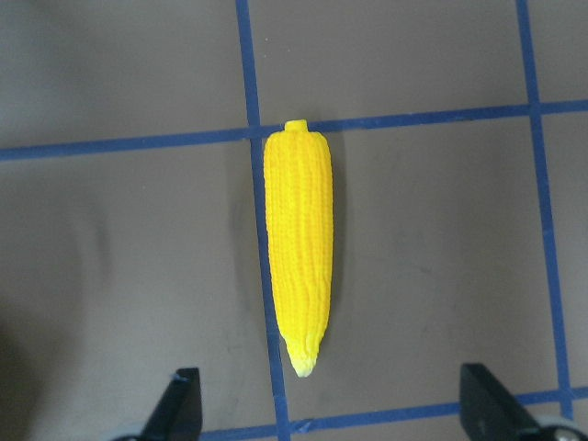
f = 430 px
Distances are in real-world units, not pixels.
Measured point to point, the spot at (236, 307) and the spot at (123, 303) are 89 millimetres apart.
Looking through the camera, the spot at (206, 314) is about 342 millimetres away.
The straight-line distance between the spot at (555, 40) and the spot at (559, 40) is 3 millimetres.
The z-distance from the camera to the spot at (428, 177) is 351 millimetres.
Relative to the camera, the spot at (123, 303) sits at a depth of 339 millimetres.
